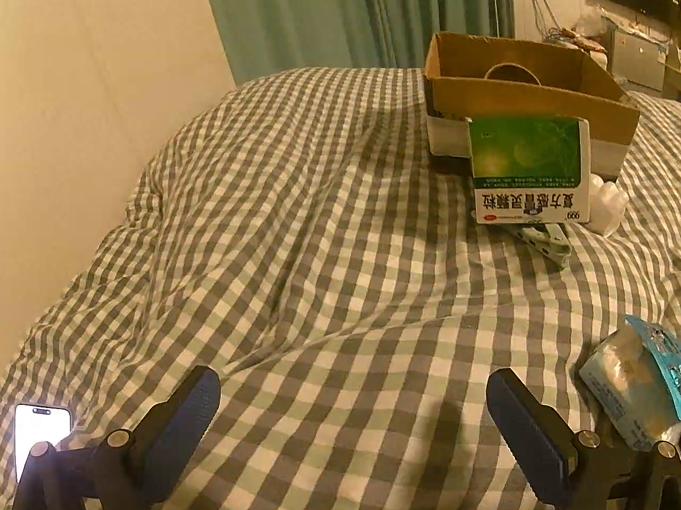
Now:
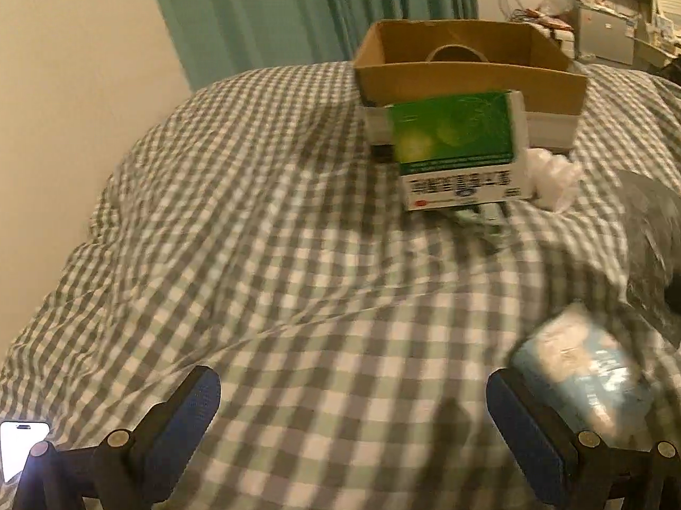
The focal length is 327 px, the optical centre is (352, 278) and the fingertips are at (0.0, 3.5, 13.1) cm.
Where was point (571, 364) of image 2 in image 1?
[630, 375]
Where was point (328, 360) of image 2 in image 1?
[419, 364]
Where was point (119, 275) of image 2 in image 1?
[165, 261]
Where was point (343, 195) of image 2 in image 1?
[407, 202]
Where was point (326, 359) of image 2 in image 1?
[416, 364]
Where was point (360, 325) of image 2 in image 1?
[447, 332]
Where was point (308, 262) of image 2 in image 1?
[374, 265]
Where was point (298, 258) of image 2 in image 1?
[364, 261]
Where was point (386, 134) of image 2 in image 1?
[455, 147]
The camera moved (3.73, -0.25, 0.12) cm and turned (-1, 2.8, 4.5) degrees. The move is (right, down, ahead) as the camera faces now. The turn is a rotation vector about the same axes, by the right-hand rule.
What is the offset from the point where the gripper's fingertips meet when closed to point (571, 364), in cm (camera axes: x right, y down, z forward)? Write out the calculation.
Same point in image 1: (630, 375)
Lens distortion: too large to triangulate
Depth ≈ 12.3 cm
Right of the camera ≈ 10.2 cm
Down from the camera ≈ 4.0 cm
Offset = (right, down, depth) - fingertips = (10.2, 4.0, 12.3) - (0.0, 3.5, 13.1) = (10.2, 0.5, -0.8) cm
If I closed now, would that point be between the fingertips? no
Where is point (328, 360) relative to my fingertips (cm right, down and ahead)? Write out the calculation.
Same point in image 1: (419, 364)
Lens distortion: small
With the camera's turn undone = (419, 364) rotated by (1, -2.8, -4.5) degrees = (408, 352)
Shift in x = 408 - 328 = 80 px
Pixels from centre = 408 - 352 = 56 px
Depth = (focal length · move right - pixels from centre · move ahead) / shift = (327 · 3.73 - 56 · 0.12) / 80 = (1219.71 - 6.72) / 80 = 1212.99 / 80 = 15.2 cm
Right of the camera = (x - centre x) · depth / focal length = (328 - 352) · 15.2 / 327 = -1.1 cm
Down from the camera = (y - centre y) · depth / focal length = (360 - 278) · 15.2 / 327 = 3.8 cm
Offset = (right, down, depth) - fingertips = (-1.1, 3.8, 15.2) - (0.0, 3.5, 13.1) = (-1.1, 0.3, 2.1) cm
If I closed now, would that point be between the fingertips? no
